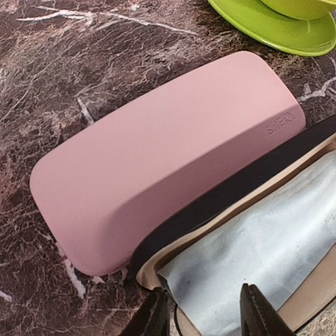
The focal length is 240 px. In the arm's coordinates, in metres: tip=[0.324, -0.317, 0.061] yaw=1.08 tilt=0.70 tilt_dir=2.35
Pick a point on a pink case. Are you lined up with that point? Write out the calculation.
Pink case: pixel (164, 148)
Going straight down, the gripper lands at: (194, 284)
Offset right in the image ≈ -0.016 m
Offset up in the image ≈ 0.068 m
Image right, in the arm's axes = (cos(yaw), sin(yaw)) = (cos(1.08), sin(1.08)) = (0.471, 0.882)
Image up, in the arm's axes = (-sin(yaw), cos(yaw)) = (-0.882, 0.471)
Move = offset right · image right + offset up · image up = -0.016 · (0.471, 0.882) + 0.068 · (-0.882, 0.471) = (-0.068, 0.018) m
Target = tip + move = (0.324, -0.317) + (-0.068, 0.018) = (0.256, -0.299) m
Distance to move = √((-0.068)² + 0.018²) = 0.070 m
Lined up (within 0.02 m)? 0.070 ≥ 0.02, so no
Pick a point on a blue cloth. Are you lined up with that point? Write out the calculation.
Blue cloth: pixel (261, 245)
Going straight down, the gripper lands at: (194, 284)
Offset right in the image ≈ 0.040 m
Offset up in the image ≈ 0.018 m
Image right, in the arm's axes = (cos(yaw), sin(yaw)) = (cos(1.08), sin(1.08)) = (0.471, 0.882)
Image up, in the arm's axes = (-sin(yaw), cos(yaw)) = (-0.882, 0.471)
Move = offset right · image right + offset up · image up = 0.040 · (0.471, 0.882) + 0.018 · (-0.882, 0.471) = (0.003, 0.044) m
Target = tip + move = (0.324, -0.317) + (0.003, 0.044) = (0.327, -0.273) m
Distance to move = √(0.003² + 0.044²) = 0.044 m
Lined up (within 0.02 m)? 0.044 ≥ 0.02, so no
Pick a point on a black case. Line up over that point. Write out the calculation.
Black case: pixel (247, 181)
Going straight down, the gripper lands at: (194, 284)
Offset right in the image ≈ 0.014 m
Offset up in the image ≈ 0.047 m
Image right, in the arm's axes = (cos(yaw), sin(yaw)) = (cos(1.08), sin(1.08)) = (0.471, 0.882)
Image up, in the arm's axes = (-sin(yaw), cos(yaw)) = (-0.882, 0.471)
Move = offset right · image right + offset up · image up = 0.014 · (0.471, 0.882) + 0.047 · (-0.882, 0.471) = (-0.035, 0.034) m
Target = tip + move = (0.324, -0.317) + (-0.035, 0.034) = (0.289, -0.283) m
Distance to move = √((-0.035)² + 0.034²) = 0.049 m
Already lined up (within 0.02 m)? 0.049 ≥ 0.02, so no
